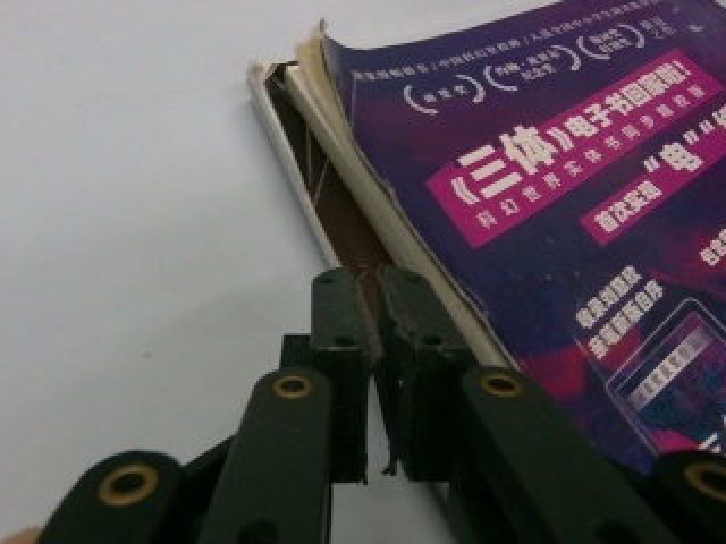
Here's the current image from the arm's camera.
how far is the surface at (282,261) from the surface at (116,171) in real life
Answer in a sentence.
In the real scene, the surface at (116,171) and the surface at (282,261) are separated by 6.2 centimeters, point to point.
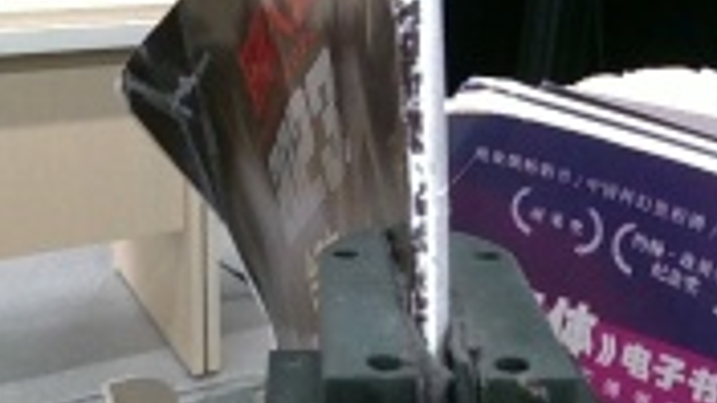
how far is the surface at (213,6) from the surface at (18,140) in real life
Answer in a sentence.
In the real scene, the surface at (18,140) and the surface at (213,6) are separated by 131.2 centimeters, point to point.
